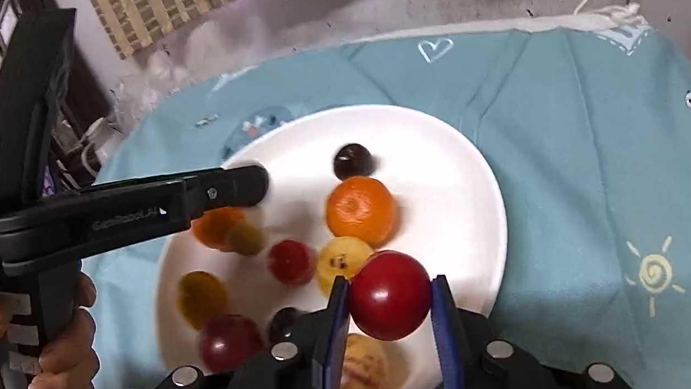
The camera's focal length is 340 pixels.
A robot must reject the incorrect claim about distance to the camera. Which does it reject: the red tomato at [388, 297] is nearer or the small yellow fruit at [342, 257] is nearer?
=> the small yellow fruit is nearer
Which side border of the image, right or left, has less space between it and the white oval plate at [453, 219]?
=> right
